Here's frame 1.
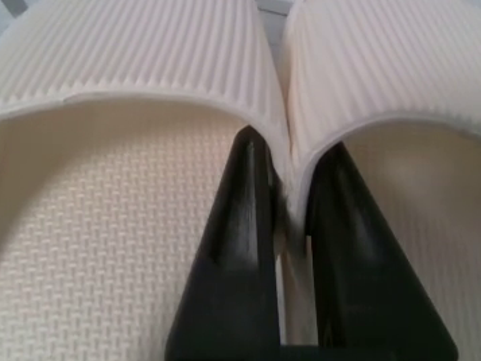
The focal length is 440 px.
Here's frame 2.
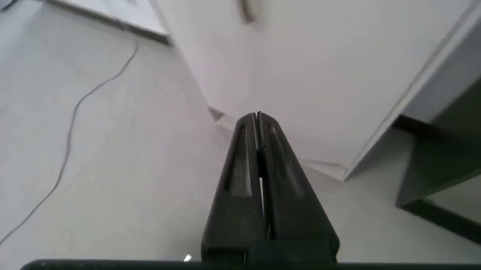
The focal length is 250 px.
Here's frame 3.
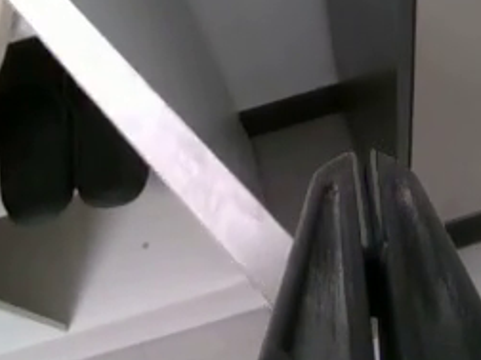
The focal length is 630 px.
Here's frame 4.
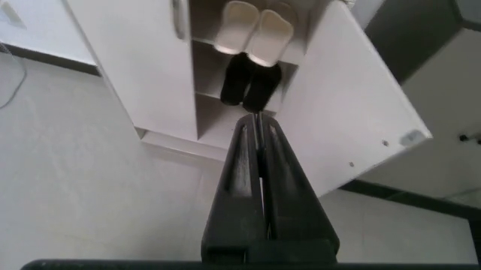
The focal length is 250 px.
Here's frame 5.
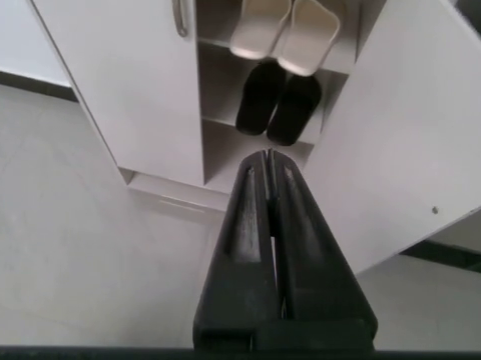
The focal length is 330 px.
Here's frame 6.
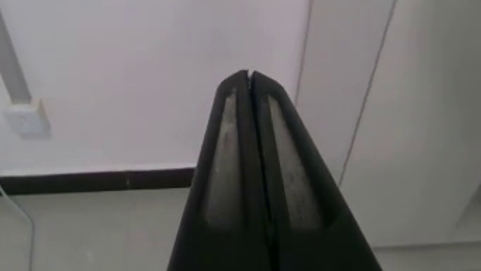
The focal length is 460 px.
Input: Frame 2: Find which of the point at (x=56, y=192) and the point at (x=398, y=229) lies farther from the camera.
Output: The point at (x=56, y=192).
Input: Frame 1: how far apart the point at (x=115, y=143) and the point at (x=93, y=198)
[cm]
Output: About 2.0cm.
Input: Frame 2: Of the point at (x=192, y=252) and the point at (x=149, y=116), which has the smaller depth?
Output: The point at (x=192, y=252).
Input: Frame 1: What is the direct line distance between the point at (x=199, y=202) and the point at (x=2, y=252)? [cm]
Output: About 5.7cm.
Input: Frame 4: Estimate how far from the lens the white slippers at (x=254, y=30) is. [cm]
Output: About 65.3cm.
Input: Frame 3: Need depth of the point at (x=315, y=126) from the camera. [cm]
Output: About 108.7cm.
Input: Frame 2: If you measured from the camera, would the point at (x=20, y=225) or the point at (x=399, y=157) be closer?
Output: The point at (x=399, y=157).
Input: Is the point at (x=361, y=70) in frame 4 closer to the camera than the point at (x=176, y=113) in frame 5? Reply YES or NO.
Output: YES.
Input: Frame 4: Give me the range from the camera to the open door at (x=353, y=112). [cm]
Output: About 42.0cm.
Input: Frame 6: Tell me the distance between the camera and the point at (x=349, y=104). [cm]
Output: About 75.2cm.
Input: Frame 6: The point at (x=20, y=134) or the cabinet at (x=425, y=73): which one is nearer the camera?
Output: The cabinet at (x=425, y=73).
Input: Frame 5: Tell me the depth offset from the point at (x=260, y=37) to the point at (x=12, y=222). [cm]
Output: About 45.9cm.
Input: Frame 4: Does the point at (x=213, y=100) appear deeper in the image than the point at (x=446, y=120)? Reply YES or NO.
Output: YES.
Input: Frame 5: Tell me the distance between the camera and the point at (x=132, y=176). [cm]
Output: About 111.7cm.
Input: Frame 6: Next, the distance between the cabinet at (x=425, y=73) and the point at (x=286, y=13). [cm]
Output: About 35.1cm.
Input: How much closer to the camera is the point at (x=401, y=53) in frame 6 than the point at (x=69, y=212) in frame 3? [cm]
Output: 28.7cm.
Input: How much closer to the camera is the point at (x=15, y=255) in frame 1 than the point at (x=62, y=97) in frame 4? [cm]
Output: 108.1cm.
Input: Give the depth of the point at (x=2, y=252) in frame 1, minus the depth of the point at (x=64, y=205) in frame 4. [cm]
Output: -88.5cm.
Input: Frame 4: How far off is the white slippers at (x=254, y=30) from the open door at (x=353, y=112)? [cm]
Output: About 36.8cm.
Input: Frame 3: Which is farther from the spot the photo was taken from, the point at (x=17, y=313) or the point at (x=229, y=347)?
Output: The point at (x=229, y=347).
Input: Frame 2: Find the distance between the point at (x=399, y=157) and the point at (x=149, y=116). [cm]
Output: About 106.7cm.
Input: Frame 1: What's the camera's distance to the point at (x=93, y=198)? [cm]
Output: About 13.4cm.
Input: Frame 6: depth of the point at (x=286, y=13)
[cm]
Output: About 93.3cm.
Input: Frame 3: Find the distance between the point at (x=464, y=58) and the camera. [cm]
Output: About 45.6cm.
